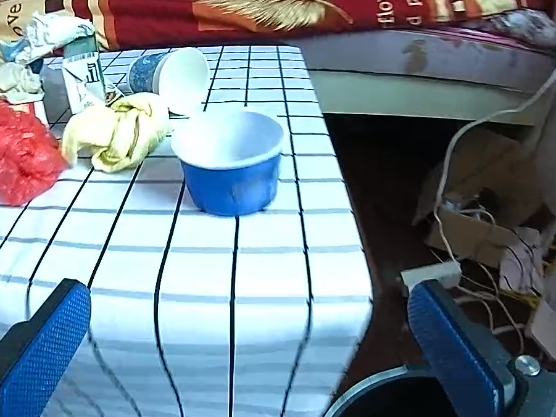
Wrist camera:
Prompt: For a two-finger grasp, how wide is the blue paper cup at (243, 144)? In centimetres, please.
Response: around 6.6 cm

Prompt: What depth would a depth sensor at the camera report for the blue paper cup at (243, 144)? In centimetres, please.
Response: around 30.1 cm

